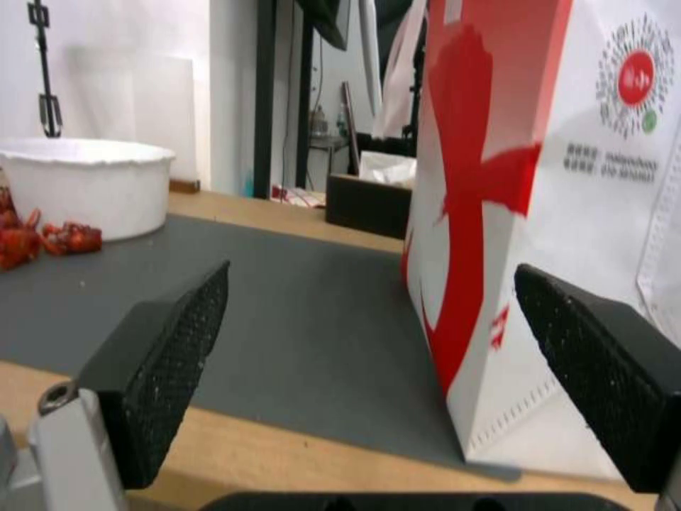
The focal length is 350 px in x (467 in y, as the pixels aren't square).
- Is pixel (611, 161) nearer than 10 centimeters to the camera or not? Reply YES or NO.
- NO.
- Which object, pixel (422, 309) or pixel (541, 32), has more distance to the camera? Tell me briefly.
- The more distant is pixel (422, 309).
- What is the Euclidean distance between pixel (443, 440) and pixel (315, 443)? A rough figure will do. Tell me briefly.
- Close to 9 centimeters.
- Distance to pixel (315, 443) exceeds distance to pixel (92, 385) by how much? A rough figure will do. Tell me briefly.
- Close to 15 centimeters.
- In this image, is pixel (477, 248) over 9 centimeters away from the camera? Reply YES or NO.
- YES.
- What distance is pixel (443, 440) from the camera at? A rough figure will do. Tell me briefly.
- The depth is 23 centimeters.
